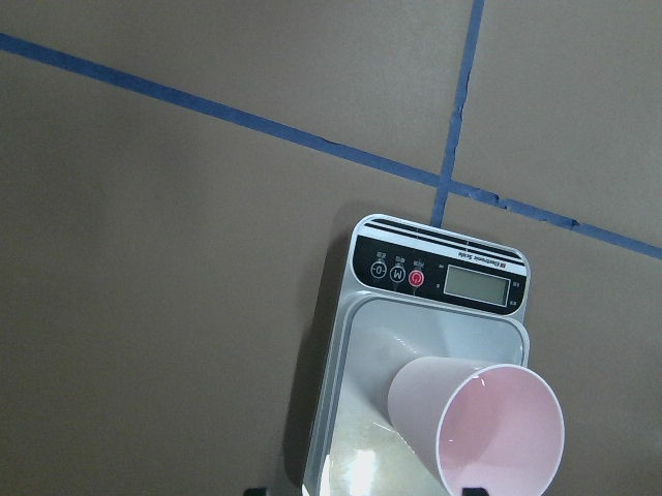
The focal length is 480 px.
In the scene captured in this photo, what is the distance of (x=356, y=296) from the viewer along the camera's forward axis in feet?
1.08

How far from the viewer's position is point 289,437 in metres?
0.33

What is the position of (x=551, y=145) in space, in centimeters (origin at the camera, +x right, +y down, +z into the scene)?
(18.4, -8.9, 40.3)

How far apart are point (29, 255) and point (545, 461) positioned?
32.5 cm

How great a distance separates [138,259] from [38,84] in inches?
4.84

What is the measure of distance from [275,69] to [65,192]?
160 mm

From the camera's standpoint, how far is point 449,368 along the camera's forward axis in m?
0.27

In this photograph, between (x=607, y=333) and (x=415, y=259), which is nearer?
(x=415, y=259)

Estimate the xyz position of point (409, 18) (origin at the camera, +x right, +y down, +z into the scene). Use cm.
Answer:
(5.9, -17.8, 36.7)

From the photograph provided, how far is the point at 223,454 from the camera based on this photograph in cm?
32.0

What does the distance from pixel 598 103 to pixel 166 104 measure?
0.36 m

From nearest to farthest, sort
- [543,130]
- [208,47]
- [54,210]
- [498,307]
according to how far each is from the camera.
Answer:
[54,210] < [208,47] < [498,307] < [543,130]

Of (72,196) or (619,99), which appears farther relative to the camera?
(619,99)

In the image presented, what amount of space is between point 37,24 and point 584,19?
0.42 metres

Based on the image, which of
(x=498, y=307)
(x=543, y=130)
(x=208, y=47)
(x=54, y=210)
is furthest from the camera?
(x=543, y=130)

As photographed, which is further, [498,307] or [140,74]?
[498,307]

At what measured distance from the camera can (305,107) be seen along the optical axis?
34.2 cm

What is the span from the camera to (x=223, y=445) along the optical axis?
320mm

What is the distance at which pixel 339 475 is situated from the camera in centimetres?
31.5

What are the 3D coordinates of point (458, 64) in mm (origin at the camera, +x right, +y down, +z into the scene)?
(100, -147, 379)

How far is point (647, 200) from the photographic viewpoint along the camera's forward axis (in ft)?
1.42

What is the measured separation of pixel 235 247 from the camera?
32.5 centimetres

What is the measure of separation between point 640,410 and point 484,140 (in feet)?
0.92
